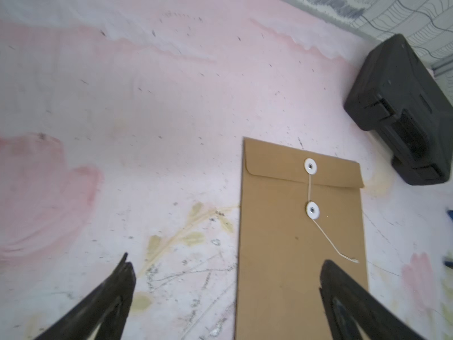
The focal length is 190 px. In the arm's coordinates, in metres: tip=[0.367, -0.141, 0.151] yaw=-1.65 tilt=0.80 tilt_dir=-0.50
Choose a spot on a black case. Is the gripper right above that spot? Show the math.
Black case: pixel (397, 103)
Going straight down, the gripper lands at: (182, 241)
Gap right in the picture ≈ 0.337 m
Gap up in the picture ≈ 0.200 m
Picture right, in the arm's axes = (cos(yaw), sin(yaw)) = (cos(-1.65), sin(-1.65)) = (-0.079, -0.997)
Picture up, in the arm's axes = (-sin(yaw), cos(yaw)) = (0.997, -0.079)
Move = gap right * picture right + gap up * picture up = 0.337 * (-0.079, -0.997) + 0.200 * (0.997, -0.079) = (0.173, -0.352) m
Target = tip + move = (0.367, -0.141) + (0.173, -0.352) = (0.540, -0.493) m
Distance to move = sqrt(0.173^2 + (-0.352)^2) = 0.392 m
Lined up (within 0.02 m)? 0.392 >= 0.02, so no
